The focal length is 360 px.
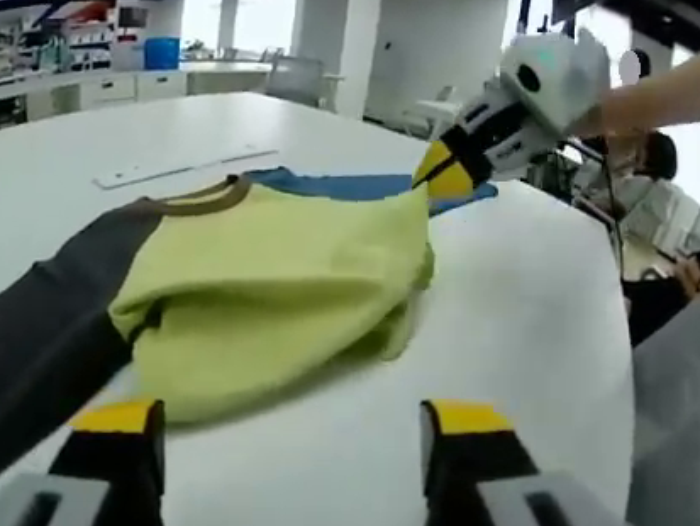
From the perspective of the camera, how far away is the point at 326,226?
1.143ft

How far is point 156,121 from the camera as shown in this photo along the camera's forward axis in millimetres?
632

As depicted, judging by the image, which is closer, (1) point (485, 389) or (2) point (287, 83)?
(1) point (485, 389)

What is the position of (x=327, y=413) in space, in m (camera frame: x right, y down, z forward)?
(-0.010, 0.086, 0.191)

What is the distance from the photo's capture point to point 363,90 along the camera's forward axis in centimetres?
442.3

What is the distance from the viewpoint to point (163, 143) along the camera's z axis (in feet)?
1.67

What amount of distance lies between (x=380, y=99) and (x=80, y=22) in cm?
538.5

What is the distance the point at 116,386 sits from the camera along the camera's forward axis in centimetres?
16.0

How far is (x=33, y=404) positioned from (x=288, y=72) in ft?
10.32

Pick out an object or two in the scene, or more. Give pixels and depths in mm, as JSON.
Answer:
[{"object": "garment", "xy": [260, 289], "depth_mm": 204}, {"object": "blue template", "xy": [361, 185], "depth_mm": 486}, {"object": "brown collar", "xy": [200, 201], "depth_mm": 344}, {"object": "white strip", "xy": [183, 168], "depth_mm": 427}, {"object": "table", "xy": [548, 297], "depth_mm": 345}]

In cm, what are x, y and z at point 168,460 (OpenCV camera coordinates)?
(-8.6, 10.1, 14.2)

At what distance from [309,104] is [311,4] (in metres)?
2.18

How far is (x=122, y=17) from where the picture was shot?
3.33m

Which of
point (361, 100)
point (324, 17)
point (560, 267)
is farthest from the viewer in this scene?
point (361, 100)

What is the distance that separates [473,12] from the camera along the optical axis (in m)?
3.75

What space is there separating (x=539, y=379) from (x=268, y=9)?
20.823 feet

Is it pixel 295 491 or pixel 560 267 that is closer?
pixel 295 491

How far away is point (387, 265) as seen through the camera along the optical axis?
9.97 inches
